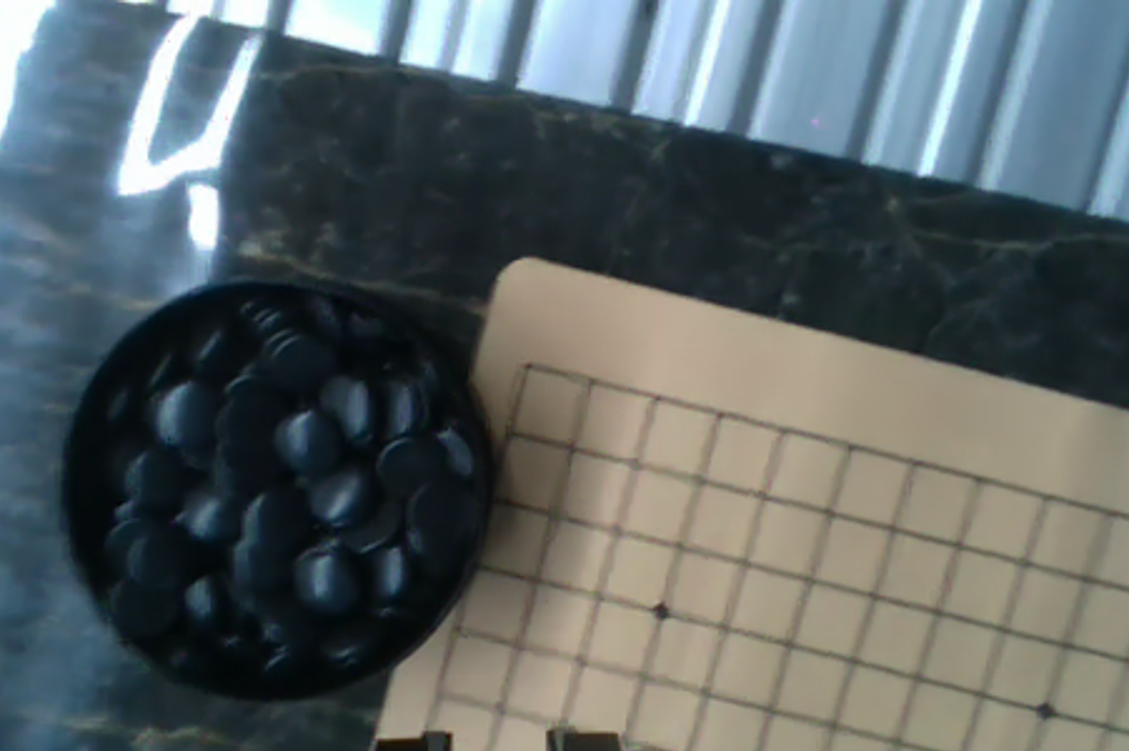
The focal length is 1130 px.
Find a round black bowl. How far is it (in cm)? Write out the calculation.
Position in the image: (199, 436)
Edge pixels: (66, 458), (483, 527)
Size in pixels = √((483 − 66)² + (527 − 458)²) = 423 px
True size ≈ 12.8 cm
Depth = focal length × true size ÷ size in pixels = 1130 × 12.8 ÷ 423 = 34.2 cm
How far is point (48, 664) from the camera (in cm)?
40.1
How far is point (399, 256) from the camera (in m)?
0.384
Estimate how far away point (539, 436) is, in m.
0.387
